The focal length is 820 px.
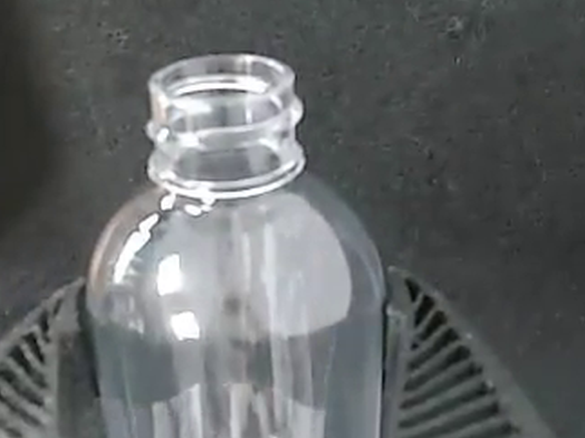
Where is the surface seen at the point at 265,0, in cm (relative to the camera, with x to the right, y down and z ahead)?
(-0.8, -6.7, 25.1)

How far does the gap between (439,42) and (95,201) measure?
111mm

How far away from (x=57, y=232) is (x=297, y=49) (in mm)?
90

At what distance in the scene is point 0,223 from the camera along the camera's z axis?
0.244 m

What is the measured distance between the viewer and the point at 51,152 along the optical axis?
0.248m

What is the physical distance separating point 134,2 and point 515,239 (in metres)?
0.137

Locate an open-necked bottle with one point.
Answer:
[236,339]

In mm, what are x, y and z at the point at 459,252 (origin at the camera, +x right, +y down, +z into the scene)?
(44, 9, 223)

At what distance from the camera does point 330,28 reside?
0.806ft

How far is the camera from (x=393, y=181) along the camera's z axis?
230 mm

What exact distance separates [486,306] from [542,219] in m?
0.028

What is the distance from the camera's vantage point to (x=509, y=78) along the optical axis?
23.4 cm

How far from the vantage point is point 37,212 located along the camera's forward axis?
9.58 inches

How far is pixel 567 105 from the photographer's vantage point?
230 mm

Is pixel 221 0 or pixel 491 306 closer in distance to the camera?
pixel 491 306

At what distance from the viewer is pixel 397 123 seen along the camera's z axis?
0.235 m

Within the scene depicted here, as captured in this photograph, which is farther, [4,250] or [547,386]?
[4,250]
